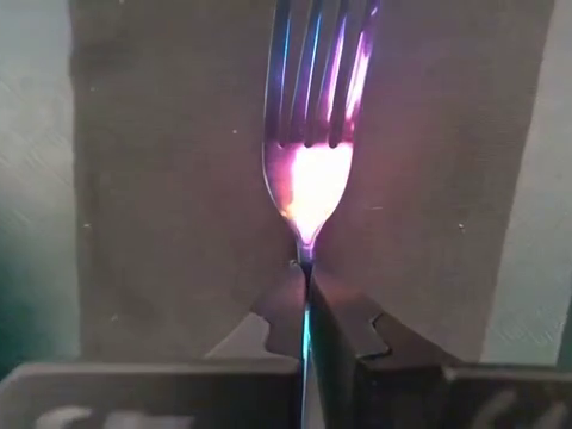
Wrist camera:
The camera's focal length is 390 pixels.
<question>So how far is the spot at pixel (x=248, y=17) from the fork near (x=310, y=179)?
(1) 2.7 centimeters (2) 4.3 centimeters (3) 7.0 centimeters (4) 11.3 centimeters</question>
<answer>(2) 4.3 centimeters</answer>
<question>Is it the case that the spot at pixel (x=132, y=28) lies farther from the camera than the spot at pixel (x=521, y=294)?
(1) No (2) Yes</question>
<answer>(1) No</answer>
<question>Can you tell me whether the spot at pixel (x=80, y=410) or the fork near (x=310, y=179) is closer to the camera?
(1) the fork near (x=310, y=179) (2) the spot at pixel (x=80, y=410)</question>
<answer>(2) the spot at pixel (x=80, y=410)</answer>
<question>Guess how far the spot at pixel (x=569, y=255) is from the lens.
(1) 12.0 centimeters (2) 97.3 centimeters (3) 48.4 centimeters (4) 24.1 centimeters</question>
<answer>(1) 12.0 centimeters</answer>
